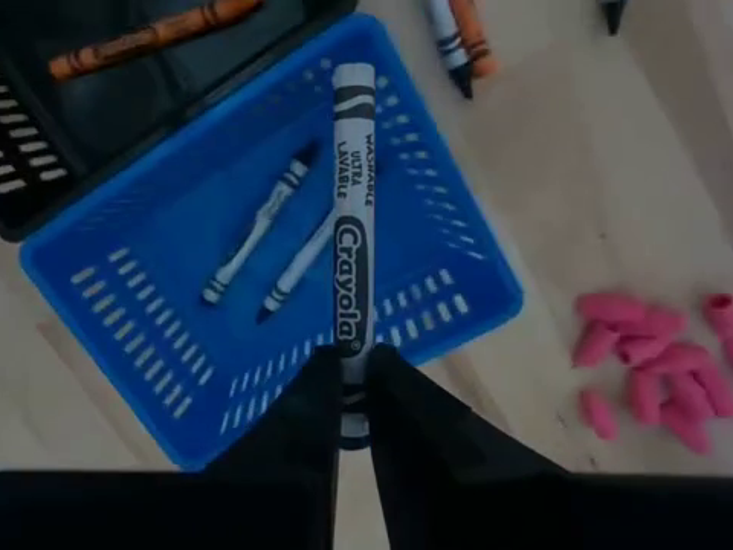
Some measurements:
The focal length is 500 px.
[request] sideways move needed to align with the blue slotted plastic basket at pixel 168,411 in mm? Return JSON. Count left as positive.
[reply] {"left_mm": 68}
[request] Next target the silvery grey paper-wrapped crayon at pixel 350,214: what gripper-frame move gets the fingertips there in mm? Return JSON. Use signs: + is left and down and forward.
[reply] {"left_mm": 2, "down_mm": -33, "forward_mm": -1}
[request] What planar move lines the claw up with the orange crayon at pixel 153,37, no forward motion in mm? Return JSON. Count left and down as positive.
[reply] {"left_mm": 73, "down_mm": -77}
[request] Along the approach direction, how far is the blue slotted plastic basket at pixel 168,411 past the fingertips in mm? Return JSON.
[reply] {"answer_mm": 77}
[request] How far does the hand have to reach forward to get level with the orange crayon at pixel 153,37 in mm? Return JSON.
[reply] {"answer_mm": 126}
[request] how far up or down should you move the gripper, in its own frame, to line up on the blue slotted plastic basket at pixel 168,411 in mm? Return JSON. Use signs: + is down.
[reply] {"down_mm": 68}
